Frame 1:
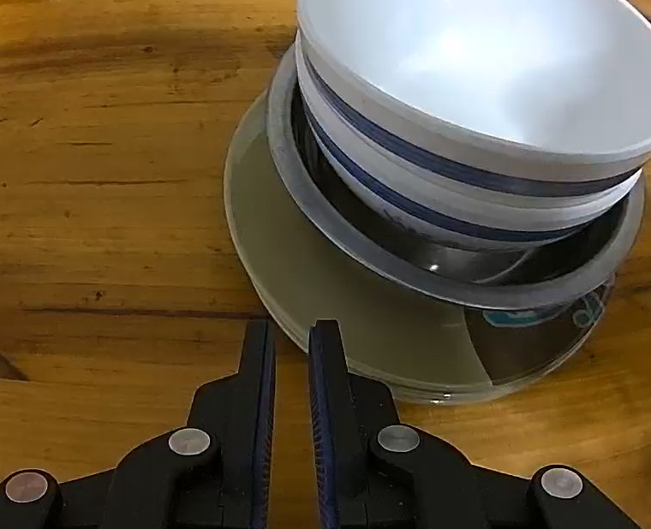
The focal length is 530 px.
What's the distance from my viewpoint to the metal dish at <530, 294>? It's 13.0 cm away.
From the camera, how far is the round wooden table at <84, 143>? 21.8 cm or so.
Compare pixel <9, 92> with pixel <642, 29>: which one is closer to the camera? Pixel <642, 29>, by the look of it.
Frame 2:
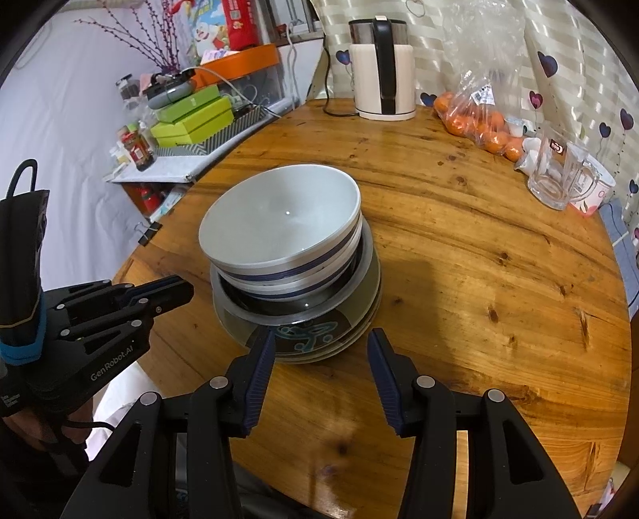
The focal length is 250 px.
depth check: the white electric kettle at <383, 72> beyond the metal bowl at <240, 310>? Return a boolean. True
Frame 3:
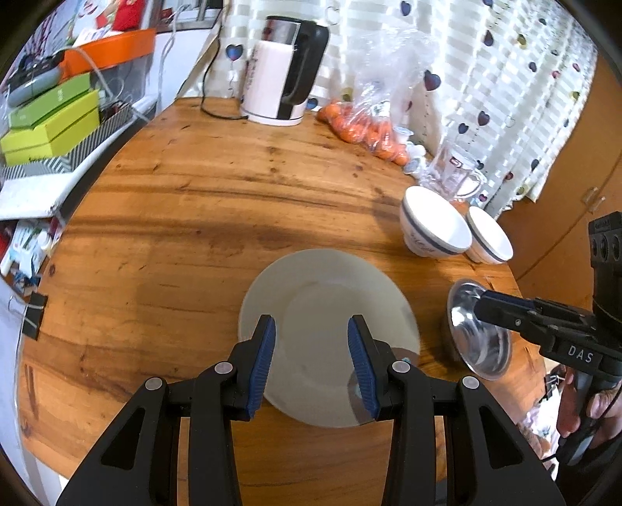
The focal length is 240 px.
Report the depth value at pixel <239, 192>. 28.2 cm from the camera.
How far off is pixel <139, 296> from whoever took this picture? 17.3 cm, roughly.
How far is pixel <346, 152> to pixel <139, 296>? Approximately 42.2 cm.
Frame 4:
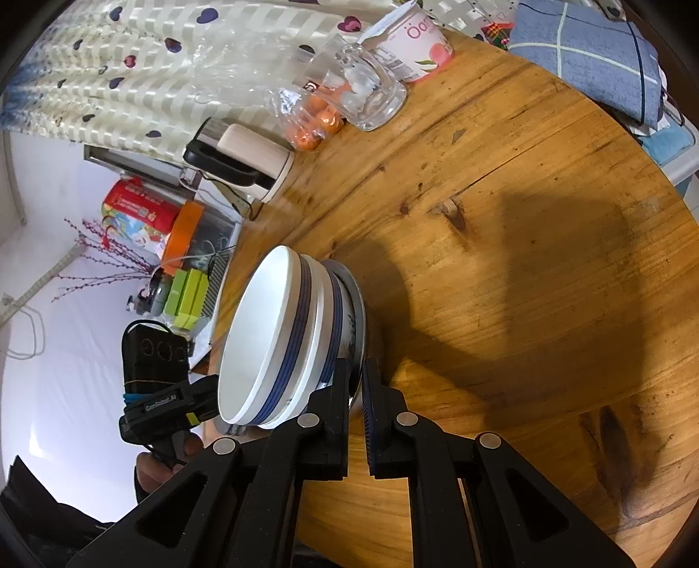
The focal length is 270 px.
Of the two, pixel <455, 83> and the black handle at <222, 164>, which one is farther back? The farther one is the black handle at <222, 164>.
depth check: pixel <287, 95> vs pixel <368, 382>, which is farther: Pixel <287, 95> lies farther out.
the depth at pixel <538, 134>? Pixel <538, 134> sits about 11.5 cm away.
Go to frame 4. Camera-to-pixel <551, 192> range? I'd say 10.5 cm.
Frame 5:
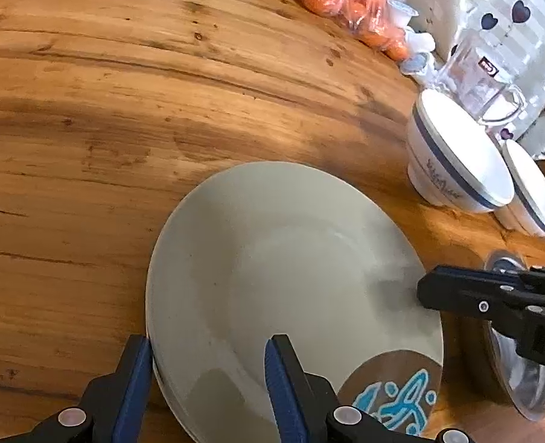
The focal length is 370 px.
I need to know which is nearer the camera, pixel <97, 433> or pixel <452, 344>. That would be pixel <97, 433>.
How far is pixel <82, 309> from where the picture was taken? 13.7 cm or so.
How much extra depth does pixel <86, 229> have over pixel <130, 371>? Pixel <86, 229> is farther by 6.6 cm.
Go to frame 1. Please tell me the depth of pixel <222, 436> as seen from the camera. I'd say 8.6 cm.
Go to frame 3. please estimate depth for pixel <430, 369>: Approximately 20.8 cm.
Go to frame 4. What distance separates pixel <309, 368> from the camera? Roughly 11.7 cm.
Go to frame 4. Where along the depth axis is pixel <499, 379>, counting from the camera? I'd estimate 10.6 cm.
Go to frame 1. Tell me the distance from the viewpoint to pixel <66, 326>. Its depth is about 17.9 cm.
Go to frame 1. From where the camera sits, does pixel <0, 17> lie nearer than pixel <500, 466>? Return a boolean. False
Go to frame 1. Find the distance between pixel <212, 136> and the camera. Looks like 22.6 cm.
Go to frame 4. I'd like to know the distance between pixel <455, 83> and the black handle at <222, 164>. Around 43.8 cm, point to point.
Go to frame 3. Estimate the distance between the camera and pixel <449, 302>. Estimated at 21.6 cm.
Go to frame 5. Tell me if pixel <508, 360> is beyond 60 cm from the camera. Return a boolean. False
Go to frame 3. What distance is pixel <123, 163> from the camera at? About 26.0 cm from the camera.
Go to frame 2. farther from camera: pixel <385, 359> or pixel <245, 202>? I'd go with pixel <245, 202>.
